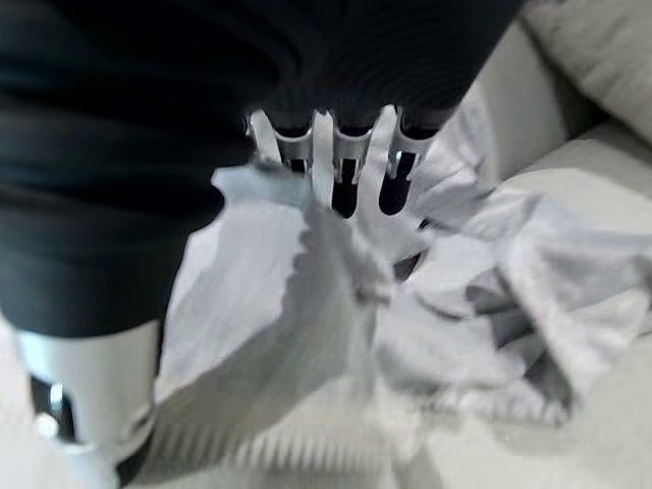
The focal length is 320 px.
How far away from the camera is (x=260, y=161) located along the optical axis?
150 millimetres

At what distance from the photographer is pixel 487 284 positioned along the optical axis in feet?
0.82

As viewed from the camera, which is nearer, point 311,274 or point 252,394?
point 252,394

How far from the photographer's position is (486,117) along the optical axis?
0.45 m

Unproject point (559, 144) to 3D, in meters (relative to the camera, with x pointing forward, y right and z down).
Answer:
(0.491, 0.380, -0.177)

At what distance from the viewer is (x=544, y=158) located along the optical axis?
48.8cm

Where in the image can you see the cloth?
(307, 265)

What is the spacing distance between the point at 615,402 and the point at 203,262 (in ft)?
0.80

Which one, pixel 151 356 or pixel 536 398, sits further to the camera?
pixel 536 398

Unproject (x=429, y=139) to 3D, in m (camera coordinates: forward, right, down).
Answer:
(0.124, 0.046, -0.047)

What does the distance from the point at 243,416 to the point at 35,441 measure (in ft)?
0.23

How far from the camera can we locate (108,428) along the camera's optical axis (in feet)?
0.21

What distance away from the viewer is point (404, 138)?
0.12 m

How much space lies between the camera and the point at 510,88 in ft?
1.47

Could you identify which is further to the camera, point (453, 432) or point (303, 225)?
point (453, 432)

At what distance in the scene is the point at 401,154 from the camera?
0.432 feet

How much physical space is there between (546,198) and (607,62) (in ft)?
0.73

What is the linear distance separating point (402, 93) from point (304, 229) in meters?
0.08
